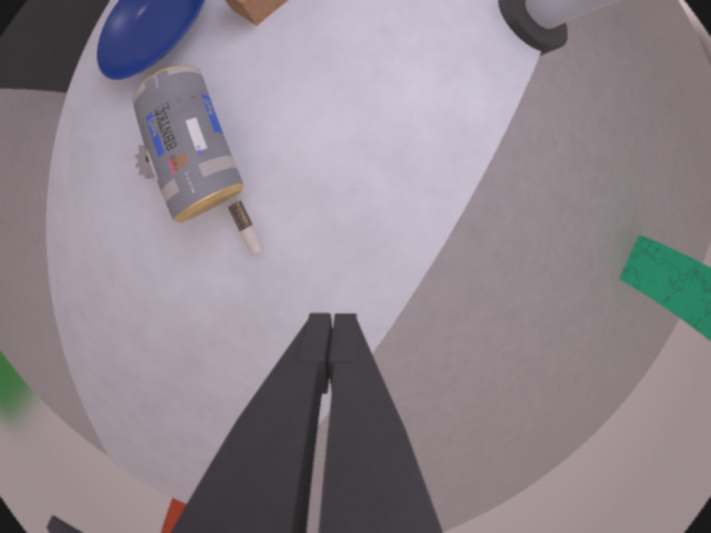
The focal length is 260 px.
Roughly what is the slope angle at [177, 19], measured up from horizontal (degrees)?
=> 0
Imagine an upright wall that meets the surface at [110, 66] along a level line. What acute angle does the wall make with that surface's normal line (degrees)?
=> 55
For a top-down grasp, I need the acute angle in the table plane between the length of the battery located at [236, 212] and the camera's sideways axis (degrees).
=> 68
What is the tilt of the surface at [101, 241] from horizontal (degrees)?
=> 0
